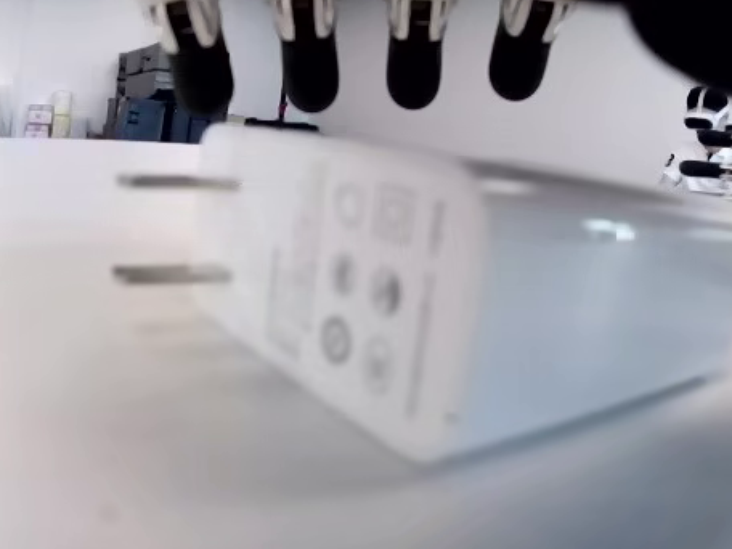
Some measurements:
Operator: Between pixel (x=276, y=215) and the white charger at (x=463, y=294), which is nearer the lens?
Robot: the white charger at (x=463, y=294)
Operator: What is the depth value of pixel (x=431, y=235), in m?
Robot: 0.065 m
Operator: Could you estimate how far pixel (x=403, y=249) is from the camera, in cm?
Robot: 6.8 cm
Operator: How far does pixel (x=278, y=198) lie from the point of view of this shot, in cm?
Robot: 8.7 cm
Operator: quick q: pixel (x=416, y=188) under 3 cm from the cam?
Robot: no
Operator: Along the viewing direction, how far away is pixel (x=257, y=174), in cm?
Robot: 9.1 cm
